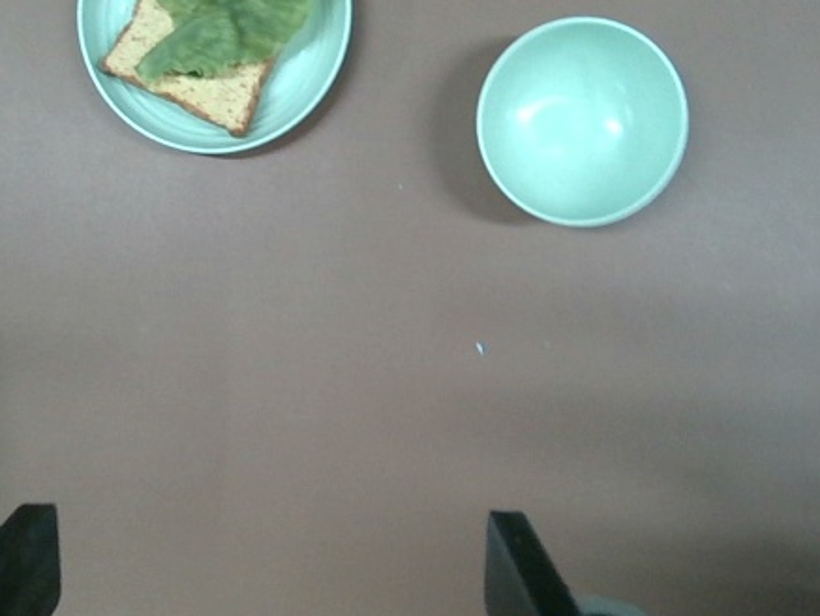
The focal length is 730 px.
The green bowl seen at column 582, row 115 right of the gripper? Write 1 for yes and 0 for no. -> 1
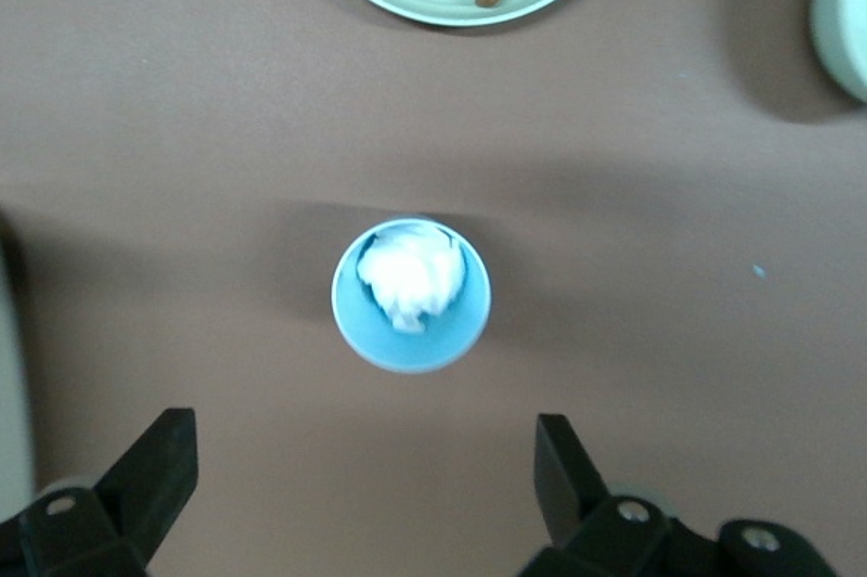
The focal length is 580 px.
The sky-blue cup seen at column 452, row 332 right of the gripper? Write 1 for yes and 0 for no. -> 1
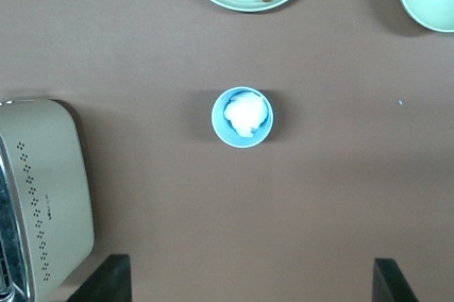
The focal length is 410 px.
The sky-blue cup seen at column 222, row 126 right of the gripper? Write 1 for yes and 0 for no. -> 0
